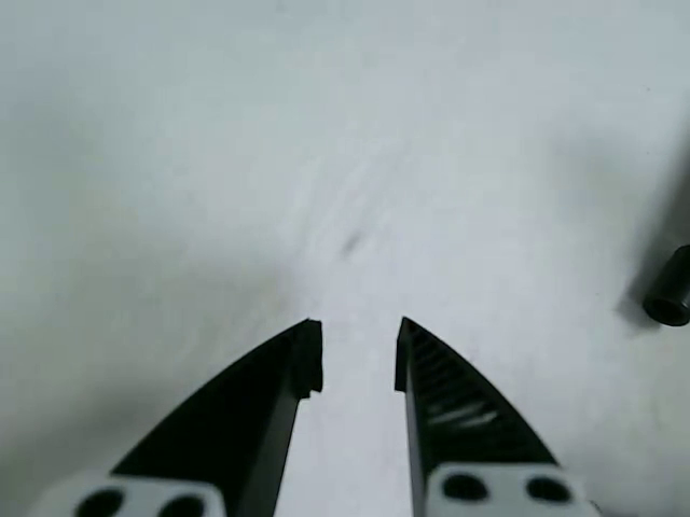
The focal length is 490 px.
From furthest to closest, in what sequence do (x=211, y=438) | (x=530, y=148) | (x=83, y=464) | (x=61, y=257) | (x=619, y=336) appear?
(x=530, y=148), (x=619, y=336), (x=61, y=257), (x=83, y=464), (x=211, y=438)

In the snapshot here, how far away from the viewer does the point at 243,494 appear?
75 millimetres

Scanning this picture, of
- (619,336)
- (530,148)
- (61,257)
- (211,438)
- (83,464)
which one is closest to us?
(211,438)

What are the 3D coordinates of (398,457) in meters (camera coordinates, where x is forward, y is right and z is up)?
(0.170, 0.019, -0.069)

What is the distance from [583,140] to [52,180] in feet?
0.79

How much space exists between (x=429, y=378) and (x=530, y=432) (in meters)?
0.03

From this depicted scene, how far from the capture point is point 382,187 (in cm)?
21.4

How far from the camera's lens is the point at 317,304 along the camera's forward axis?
0.19 meters

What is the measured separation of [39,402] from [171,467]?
0.349ft

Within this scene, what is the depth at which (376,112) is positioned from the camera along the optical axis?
230mm

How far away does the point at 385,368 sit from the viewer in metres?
0.18

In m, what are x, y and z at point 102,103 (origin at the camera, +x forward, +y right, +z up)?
(0.208, -0.103, 0.066)

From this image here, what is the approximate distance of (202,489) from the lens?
0.07 metres

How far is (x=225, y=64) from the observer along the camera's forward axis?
0.23 metres

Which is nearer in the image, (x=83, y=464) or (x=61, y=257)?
(x=83, y=464)

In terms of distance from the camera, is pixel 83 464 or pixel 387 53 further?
pixel 387 53

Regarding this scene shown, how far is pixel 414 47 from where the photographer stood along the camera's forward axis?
0.25 m

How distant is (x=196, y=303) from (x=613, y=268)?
0.18m

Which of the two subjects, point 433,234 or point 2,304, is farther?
point 433,234

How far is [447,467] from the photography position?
7.9 cm

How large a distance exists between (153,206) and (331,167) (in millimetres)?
75

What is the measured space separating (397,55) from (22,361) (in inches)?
8.26

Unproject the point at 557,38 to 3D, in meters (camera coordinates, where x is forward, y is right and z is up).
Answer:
(0.272, 0.119, 0.123)
